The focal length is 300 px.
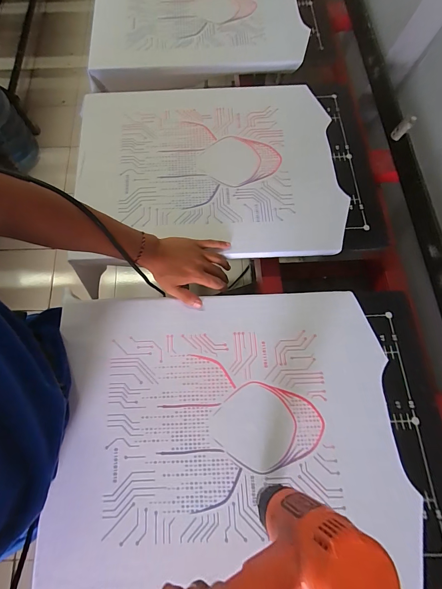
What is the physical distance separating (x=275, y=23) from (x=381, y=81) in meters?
0.295

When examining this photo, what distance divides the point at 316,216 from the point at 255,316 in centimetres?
22.6

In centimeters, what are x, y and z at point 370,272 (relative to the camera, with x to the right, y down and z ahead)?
(30.0, -5.2, 65.2)

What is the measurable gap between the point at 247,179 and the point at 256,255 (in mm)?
159

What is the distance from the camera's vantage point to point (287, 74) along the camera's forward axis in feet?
2.315

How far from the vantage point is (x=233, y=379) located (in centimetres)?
51.2

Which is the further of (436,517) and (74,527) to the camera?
(436,517)

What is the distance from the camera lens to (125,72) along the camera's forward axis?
0.668 meters

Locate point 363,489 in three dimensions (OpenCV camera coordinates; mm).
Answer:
(200, 273, 503)

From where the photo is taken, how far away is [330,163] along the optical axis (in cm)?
61.7

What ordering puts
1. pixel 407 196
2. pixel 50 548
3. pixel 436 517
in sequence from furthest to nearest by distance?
pixel 407 196, pixel 436 517, pixel 50 548

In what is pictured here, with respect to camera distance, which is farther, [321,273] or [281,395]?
[321,273]

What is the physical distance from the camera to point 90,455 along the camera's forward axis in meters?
0.472

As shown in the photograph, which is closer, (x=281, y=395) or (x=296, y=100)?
(x=281, y=395)

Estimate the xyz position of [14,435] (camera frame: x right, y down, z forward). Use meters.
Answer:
(-0.206, 0.137, 0.300)

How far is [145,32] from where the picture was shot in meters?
0.698

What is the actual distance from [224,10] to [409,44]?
1.449 feet

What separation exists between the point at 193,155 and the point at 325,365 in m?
0.467

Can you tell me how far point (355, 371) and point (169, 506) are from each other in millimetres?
348

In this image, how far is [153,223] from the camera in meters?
0.562

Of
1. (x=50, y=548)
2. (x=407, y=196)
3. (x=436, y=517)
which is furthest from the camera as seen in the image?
(x=407, y=196)

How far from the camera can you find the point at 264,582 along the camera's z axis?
303 millimetres

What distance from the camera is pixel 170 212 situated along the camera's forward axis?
0.569 meters
